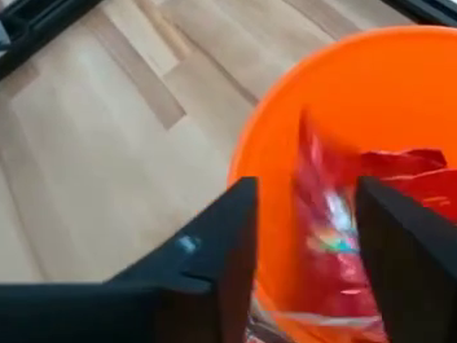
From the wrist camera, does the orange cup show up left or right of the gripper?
right

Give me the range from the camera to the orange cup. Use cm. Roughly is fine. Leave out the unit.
22

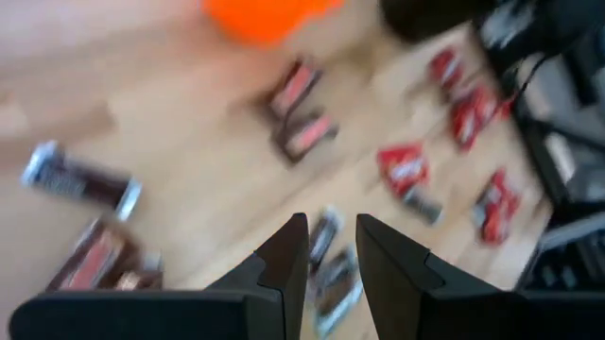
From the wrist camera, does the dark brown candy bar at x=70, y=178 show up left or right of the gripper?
left

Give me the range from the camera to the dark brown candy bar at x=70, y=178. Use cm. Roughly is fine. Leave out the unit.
24

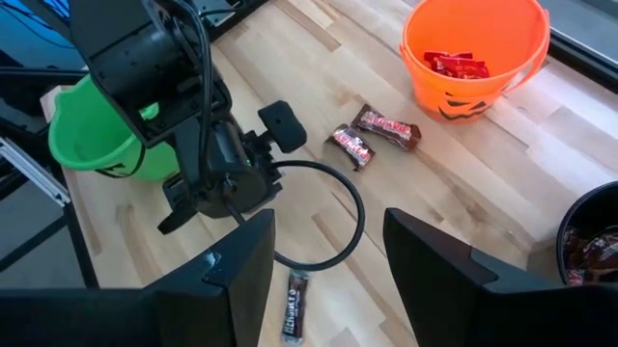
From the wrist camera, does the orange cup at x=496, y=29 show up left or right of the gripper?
right

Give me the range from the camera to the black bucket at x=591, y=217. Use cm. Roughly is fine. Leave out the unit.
30

